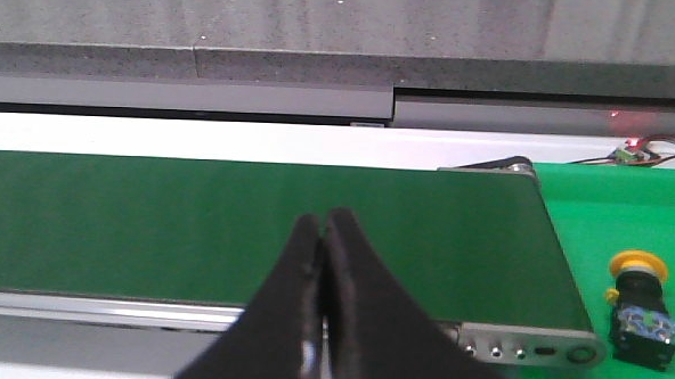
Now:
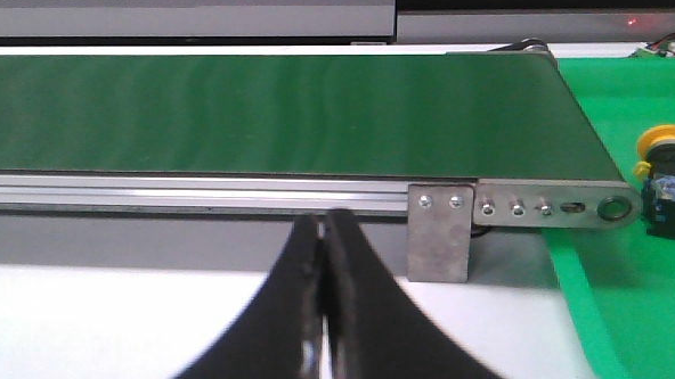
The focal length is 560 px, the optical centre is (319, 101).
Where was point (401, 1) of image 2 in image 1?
[399, 90]
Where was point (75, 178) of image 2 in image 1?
[103, 303]
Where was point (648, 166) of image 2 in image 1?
[616, 294]
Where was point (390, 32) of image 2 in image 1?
[388, 115]
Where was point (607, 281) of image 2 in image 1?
out of view
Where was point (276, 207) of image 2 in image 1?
hidden
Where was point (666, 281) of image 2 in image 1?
out of view
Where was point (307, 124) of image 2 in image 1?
hidden
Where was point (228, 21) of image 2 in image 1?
[236, 99]
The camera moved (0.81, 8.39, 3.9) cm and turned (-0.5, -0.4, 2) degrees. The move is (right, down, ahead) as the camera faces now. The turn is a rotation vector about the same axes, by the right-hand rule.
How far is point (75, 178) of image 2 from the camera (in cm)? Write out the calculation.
Match in image 1: (103, 303)
Lens distortion: small
With the camera's turn undone = (103, 303) rotated by (0.5, 0.4, -2) degrees = (115, 304)
Disparity in y = 304 - 178 = 126 px
Pixels from centre = 304 - 101 = 203 px
Depth = (focal length * move down - pixels from centre * move ahead) / disparity = (560 * 8.39 - 203 * 3.9) / 126 = (4698.4 - 791.7) / 126 = 3906.7 / 126 = 31.0 cm
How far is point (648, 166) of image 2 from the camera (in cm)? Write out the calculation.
Match in image 1: (616, 294)
Lens distortion: small
With the camera's turn undone = (616, 294) rotated by (0.5, 0.4, -2) degrees = (627, 279)
Disparity in y = 279 - 166 = 113 px
Pixels from centre = 279 - 101 = 178 px
Depth = (focal length * move down - pixels from centre * move ahead) / disparity = (560 * 8.39 - 178 * 3.9) / 113 = (4698.4 - 694.2) / 113 = 4004.2 / 113 = 35.4 cm
